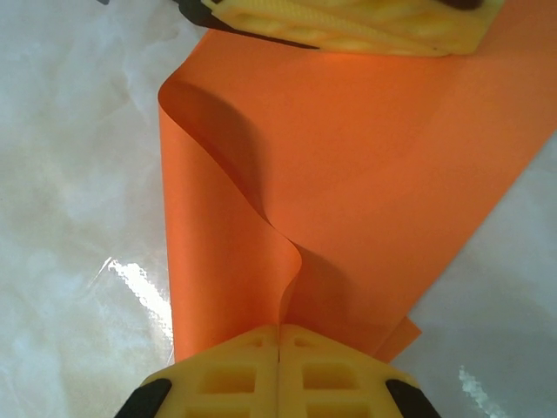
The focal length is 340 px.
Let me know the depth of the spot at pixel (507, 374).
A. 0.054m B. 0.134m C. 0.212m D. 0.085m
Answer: D. 0.085m
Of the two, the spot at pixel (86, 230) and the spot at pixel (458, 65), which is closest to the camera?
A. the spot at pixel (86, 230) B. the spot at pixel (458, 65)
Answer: B. the spot at pixel (458, 65)
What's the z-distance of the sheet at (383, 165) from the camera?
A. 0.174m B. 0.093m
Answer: B. 0.093m
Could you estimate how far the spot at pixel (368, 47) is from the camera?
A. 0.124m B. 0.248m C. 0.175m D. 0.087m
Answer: D. 0.087m
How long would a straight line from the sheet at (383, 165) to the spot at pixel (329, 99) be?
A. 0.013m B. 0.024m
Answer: B. 0.024m
